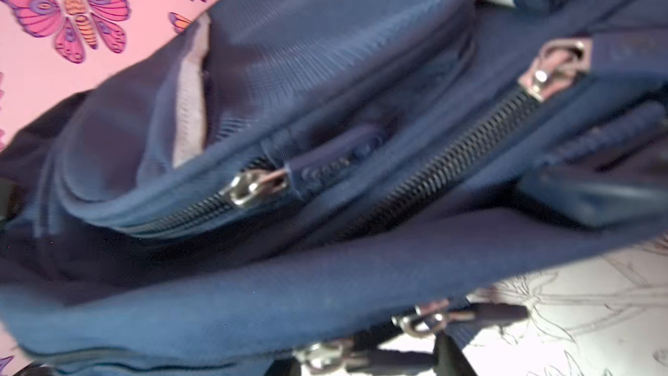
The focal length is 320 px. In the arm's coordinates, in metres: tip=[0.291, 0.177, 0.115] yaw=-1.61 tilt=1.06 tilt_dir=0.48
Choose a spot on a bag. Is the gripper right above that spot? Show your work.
Bag: at (313, 143)
Going straight down, the gripper lands at: (362, 356)
Offset right in the image ≈ 0.001 m
Offset up in the image ≈ 0.055 m
Image right, in the arm's axes = (cos(yaw), sin(yaw)) = (cos(-1.61), sin(-1.61)) = (-0.039, -0.999)
Image up, in the arm's axes = (-sin(yaw), cos(yaw)) = (0.999, -0.039)
Move = offset right · image right + offset up · image up = 0.001 · (-0.039, -0.999) + 0.055 · (0.999, -0.039) = (0.055, -0.003) m
Target = tip + move = (0.291, 0.177) + (0.055, -0.003) = (0.346, 0.174) m
Distance to move = √(0.055² + (-0.003)²) = 0.055 m
Lined up (within 0.02 m)? 0.055 ≥ 0.02, so no
